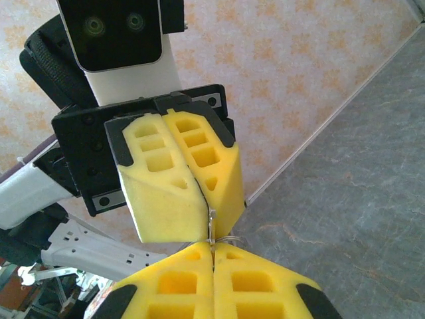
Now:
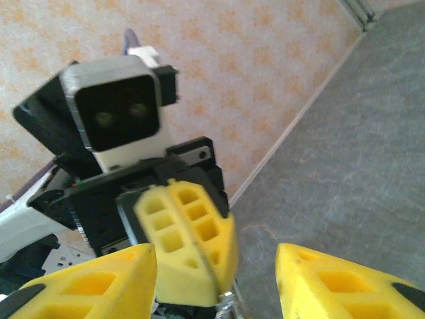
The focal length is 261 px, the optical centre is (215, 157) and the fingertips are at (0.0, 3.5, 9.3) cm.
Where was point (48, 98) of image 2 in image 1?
[51, 37]
